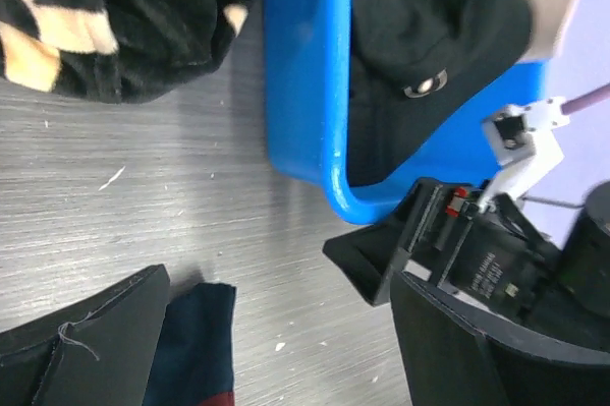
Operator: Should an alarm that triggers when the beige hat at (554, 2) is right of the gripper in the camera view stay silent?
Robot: no
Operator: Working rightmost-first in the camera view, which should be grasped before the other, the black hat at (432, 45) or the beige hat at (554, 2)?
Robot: the beige hat
